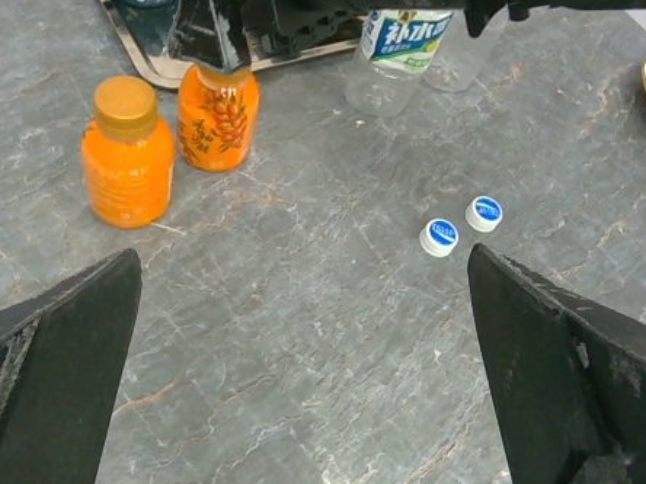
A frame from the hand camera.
> As seen from the camera, a string stretched from the cap near [440, 236] to the gripper would run in which direction, right or left?
1: left
2: right
1
> If a robot sorting these two by position mixed up its rule and ordered them left-to-right instead of right-to-left, which comes first, the orange bottle near [125, 141] or the cap near [440, 236]?
1: the orange bottle
2: the cap
1
> If something were placed exactly halfway between the labelled bottle near [400, 39] and the orange bottle near [125, 141], would it appear to the right of the labelled bottle near [400, 39]?
1: no
2: yes
1
> To drag a selection box from the center of the labelled bottle near [400, 39] to the center of the cap near [440, 236] in top-origin pixel coordinates, would the y displacement be negative or positive?
1: negative
2: positive
2
